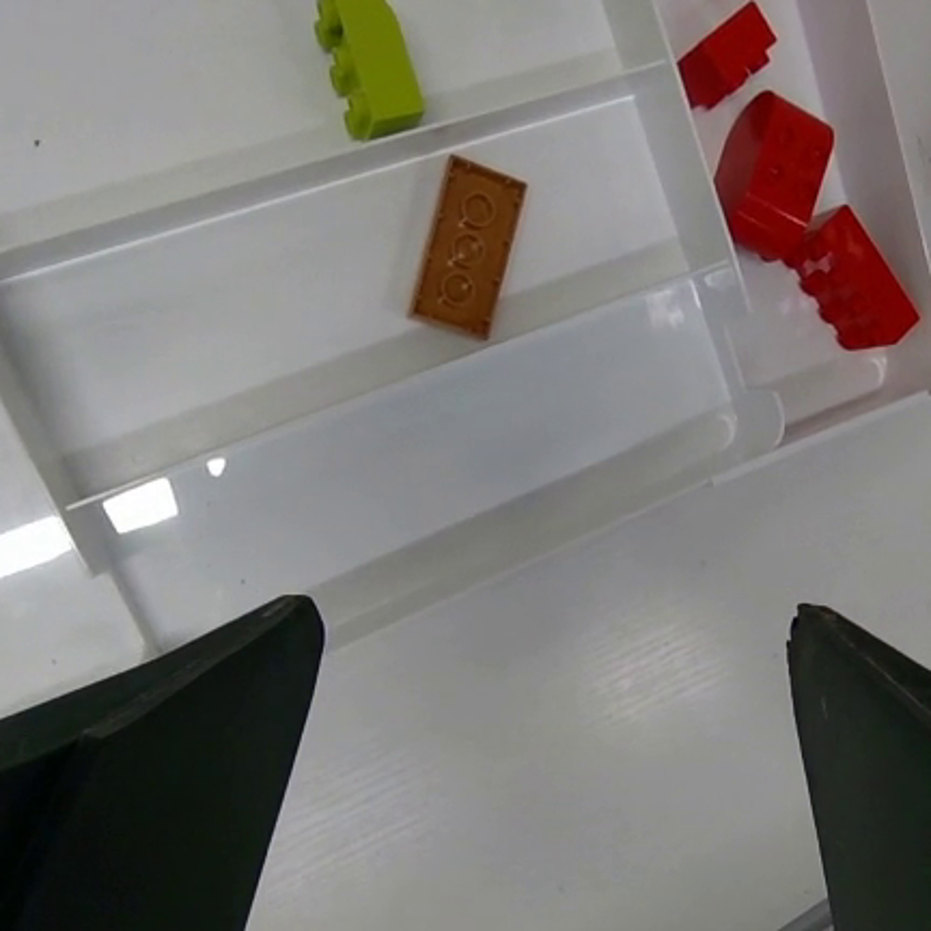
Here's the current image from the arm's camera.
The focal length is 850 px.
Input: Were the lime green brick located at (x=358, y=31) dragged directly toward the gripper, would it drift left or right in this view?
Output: right
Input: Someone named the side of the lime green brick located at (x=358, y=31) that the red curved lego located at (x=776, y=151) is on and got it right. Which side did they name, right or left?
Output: right
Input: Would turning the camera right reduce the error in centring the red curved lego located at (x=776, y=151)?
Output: yes
